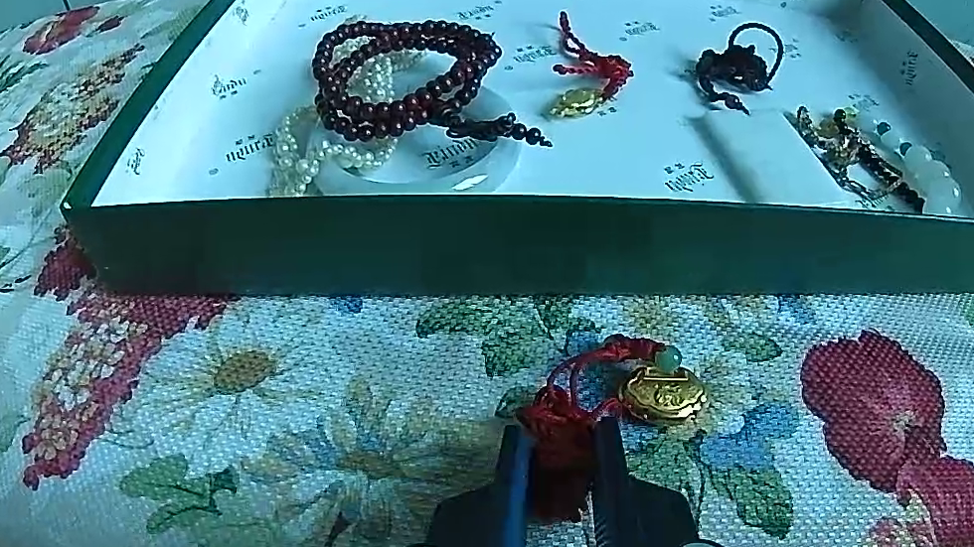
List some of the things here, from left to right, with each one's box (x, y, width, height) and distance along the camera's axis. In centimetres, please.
pearl bead bracelet: [268, 51, 152, 146]; 16.9 cm
white bangle: [306, 86, 217, 109]; 17.7 cm
dark red bead bracelet: [312, 20, 240, 126]; 18.2 cm

